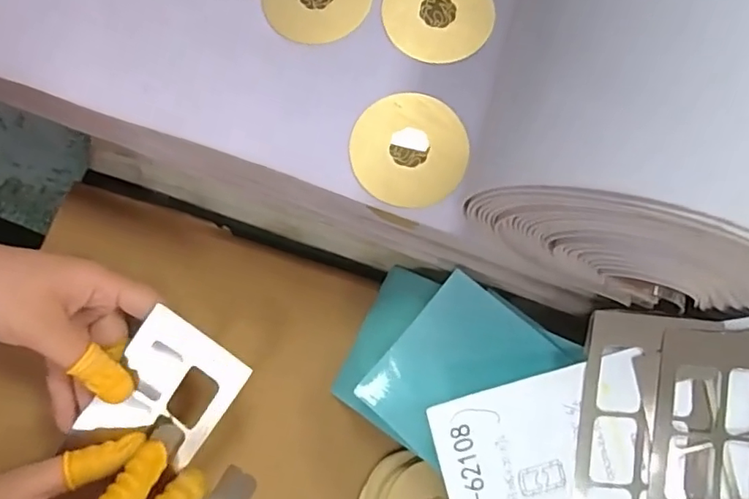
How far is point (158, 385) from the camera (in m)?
0.313
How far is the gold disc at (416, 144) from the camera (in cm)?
28.0
